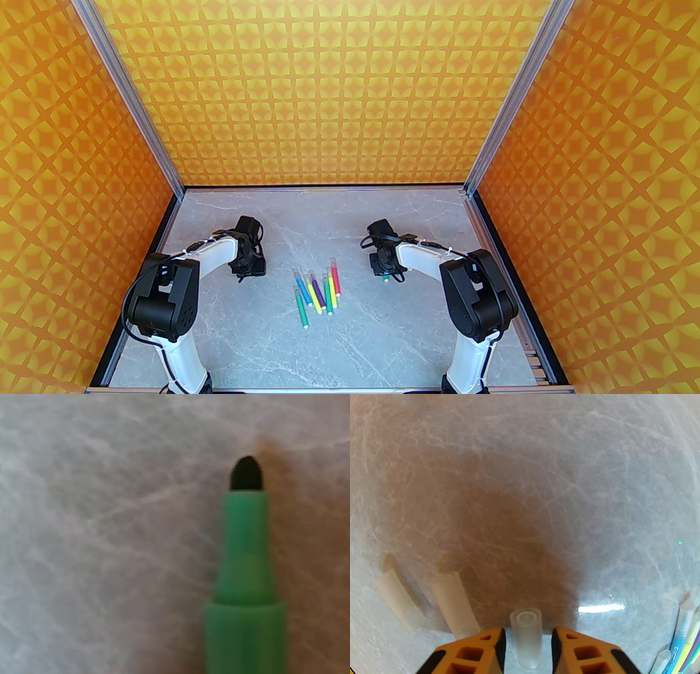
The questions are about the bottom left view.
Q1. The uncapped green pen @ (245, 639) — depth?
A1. 7.6 cm

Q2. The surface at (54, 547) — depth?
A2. 9.1 cm

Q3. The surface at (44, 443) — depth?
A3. 9.2 cm

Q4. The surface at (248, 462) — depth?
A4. 8.3 cm

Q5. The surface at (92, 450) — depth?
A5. 9.1 cm

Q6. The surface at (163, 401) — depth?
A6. 8.9 cm

